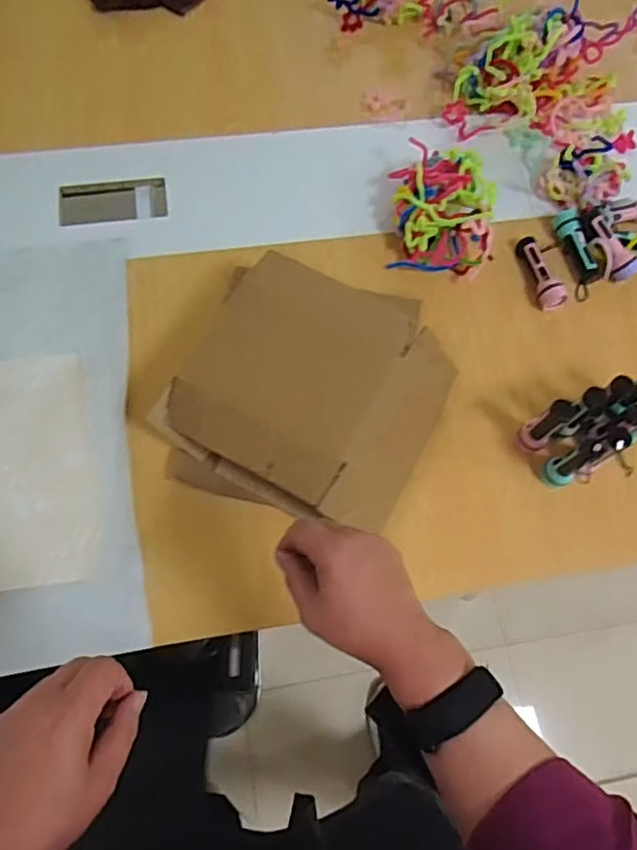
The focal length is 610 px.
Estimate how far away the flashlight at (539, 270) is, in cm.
82.0
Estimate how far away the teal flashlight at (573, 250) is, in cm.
84.1
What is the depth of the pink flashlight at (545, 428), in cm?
70.8
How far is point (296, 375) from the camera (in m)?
0.643
